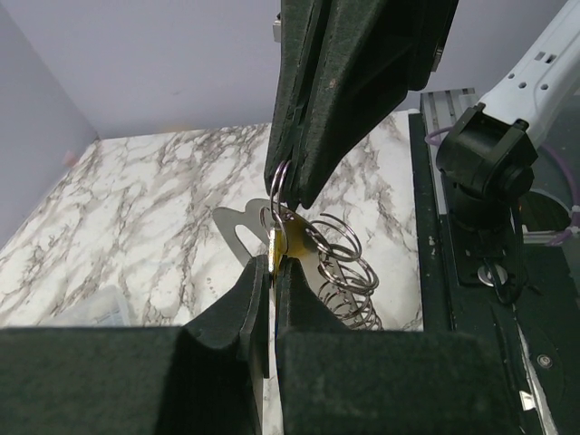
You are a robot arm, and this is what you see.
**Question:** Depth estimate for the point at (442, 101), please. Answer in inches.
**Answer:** Somewhere near 25.1 inches.

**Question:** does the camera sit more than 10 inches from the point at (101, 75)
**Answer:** Yes

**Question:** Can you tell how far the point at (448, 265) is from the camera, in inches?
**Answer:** Roughly 16.6 inches from the viewpoint.

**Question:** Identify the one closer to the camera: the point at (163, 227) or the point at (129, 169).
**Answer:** The nearer one is the point at (163, 227).

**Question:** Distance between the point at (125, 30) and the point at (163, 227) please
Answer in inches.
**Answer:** They're about 15.1 inches apart.

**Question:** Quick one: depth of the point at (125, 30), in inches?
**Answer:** It's about 25.6 inches away.

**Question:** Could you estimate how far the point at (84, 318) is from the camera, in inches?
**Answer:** Roughly 16.8 inches from the viewpoint.

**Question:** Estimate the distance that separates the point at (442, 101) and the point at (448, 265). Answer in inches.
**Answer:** Straight line: 13.9 inches.

